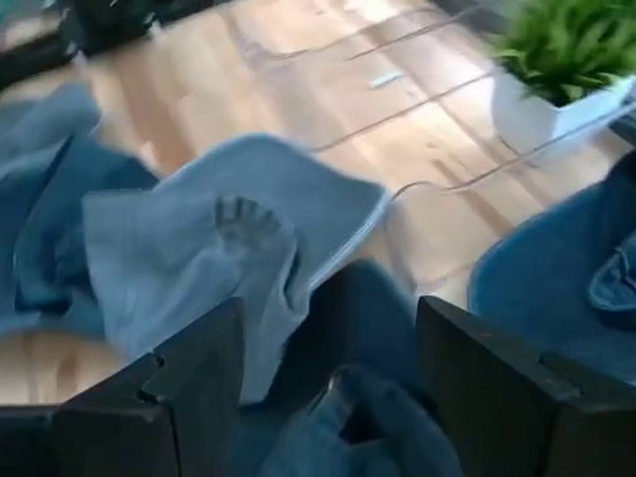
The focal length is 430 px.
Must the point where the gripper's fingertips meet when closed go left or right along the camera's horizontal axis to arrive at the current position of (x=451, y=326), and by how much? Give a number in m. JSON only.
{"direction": "right", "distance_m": 0.021}

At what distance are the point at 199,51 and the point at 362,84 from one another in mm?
221

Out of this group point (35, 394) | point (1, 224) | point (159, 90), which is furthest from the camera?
point (159, 90)

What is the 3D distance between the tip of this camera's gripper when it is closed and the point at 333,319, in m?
0.16

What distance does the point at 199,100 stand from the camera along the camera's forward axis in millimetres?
469

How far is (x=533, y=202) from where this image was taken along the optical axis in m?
0.34

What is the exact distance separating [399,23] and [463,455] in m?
0.51

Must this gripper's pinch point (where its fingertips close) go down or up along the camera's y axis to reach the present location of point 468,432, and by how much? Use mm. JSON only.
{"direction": "down", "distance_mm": 18}

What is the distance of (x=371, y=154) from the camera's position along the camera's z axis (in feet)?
1.27

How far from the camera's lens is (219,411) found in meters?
0.08

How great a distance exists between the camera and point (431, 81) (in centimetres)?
43.2

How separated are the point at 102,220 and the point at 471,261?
0.27m

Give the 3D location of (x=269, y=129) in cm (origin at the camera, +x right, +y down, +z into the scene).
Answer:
(-4.8, -10.9, 42.5)

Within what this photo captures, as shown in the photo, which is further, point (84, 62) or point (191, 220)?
point (84, 62)

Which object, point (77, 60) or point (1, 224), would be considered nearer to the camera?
point (1, 224)

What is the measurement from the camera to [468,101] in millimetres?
409

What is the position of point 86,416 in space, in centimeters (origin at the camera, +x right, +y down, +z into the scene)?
(-2.1, 1.6, 3.8)

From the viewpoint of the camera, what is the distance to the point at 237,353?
9.3cm

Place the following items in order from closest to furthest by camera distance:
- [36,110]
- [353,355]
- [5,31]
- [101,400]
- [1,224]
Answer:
[101,400] < [353,355] < [1,224] < [36,110] < [5,31]

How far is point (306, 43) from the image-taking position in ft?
1.65

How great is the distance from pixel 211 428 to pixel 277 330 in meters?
0.16

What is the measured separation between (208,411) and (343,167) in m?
0.33

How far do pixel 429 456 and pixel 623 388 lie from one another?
0.16 meters

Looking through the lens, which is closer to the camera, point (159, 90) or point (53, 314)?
point (53, 314)

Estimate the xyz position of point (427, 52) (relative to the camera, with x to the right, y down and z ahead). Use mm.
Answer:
(115, -197, 459)

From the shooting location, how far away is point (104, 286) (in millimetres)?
305

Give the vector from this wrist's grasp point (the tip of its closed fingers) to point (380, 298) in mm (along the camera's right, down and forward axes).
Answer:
(30, 15, 133)
